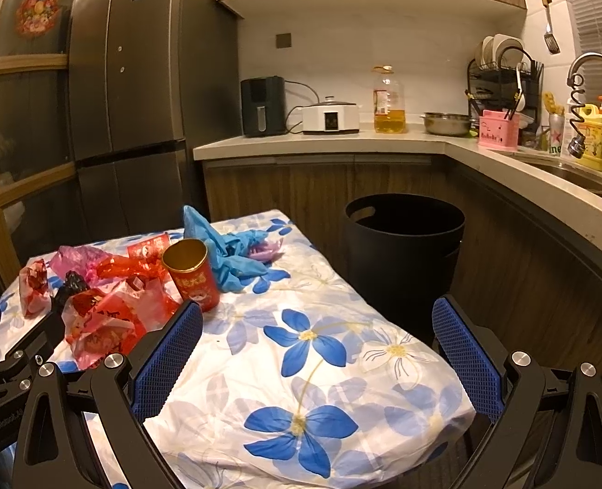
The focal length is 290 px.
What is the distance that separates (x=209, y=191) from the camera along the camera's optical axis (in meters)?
1.12

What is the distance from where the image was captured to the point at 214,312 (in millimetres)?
365

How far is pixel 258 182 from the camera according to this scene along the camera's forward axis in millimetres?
1068

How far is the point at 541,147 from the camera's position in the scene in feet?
2.76

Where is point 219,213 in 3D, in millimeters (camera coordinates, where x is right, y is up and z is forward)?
(-349, 126, 1162)

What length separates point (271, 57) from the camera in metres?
1.31

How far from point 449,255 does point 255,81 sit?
47.22 inches

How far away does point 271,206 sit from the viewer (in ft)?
3.62

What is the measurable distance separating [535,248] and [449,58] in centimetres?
131.0

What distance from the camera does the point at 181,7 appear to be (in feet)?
2.38

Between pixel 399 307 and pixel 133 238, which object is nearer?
pixel 399 307

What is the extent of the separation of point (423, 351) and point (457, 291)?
0.64m

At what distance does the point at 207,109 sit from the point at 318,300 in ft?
3.52

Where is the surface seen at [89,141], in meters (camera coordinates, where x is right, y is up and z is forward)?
(-0.994, 0.447, 0.970)

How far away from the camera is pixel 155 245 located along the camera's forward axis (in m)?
0.45

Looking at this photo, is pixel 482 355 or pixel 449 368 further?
pixel 449 368

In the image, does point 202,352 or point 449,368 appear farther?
point 202,352

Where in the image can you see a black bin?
(403, 248)
